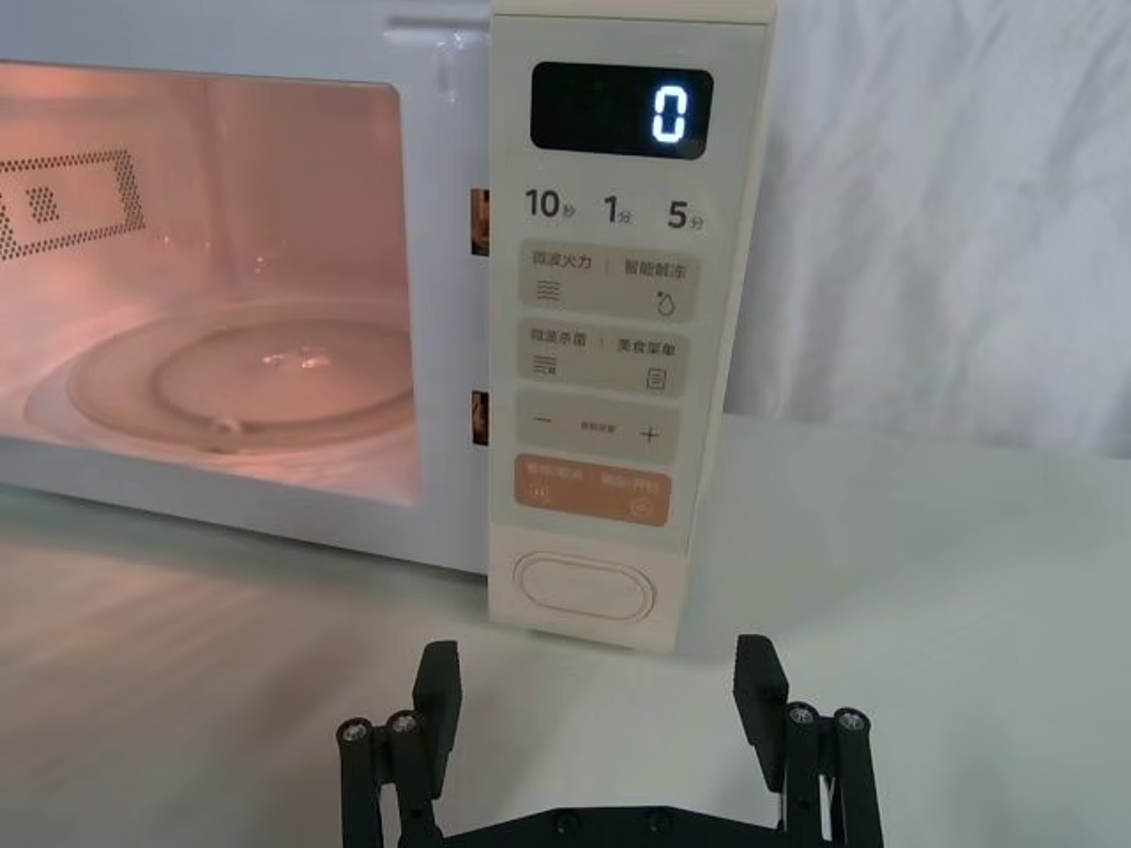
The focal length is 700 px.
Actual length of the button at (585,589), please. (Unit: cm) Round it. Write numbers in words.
six centimetres
